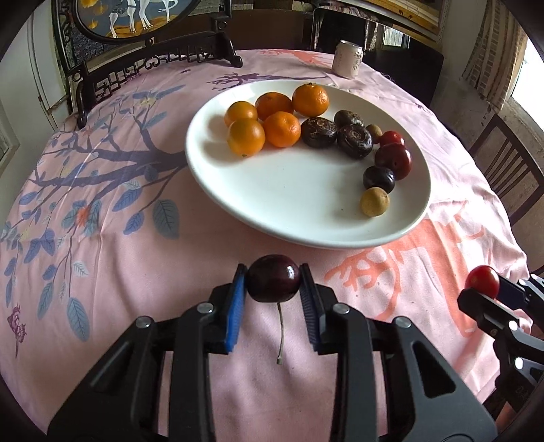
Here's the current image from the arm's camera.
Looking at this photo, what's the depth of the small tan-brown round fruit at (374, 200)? Looks like 6.0 inches.
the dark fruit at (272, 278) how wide I'd estimate 1.1 inches.
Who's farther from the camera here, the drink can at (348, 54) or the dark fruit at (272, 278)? That would be the drink can.
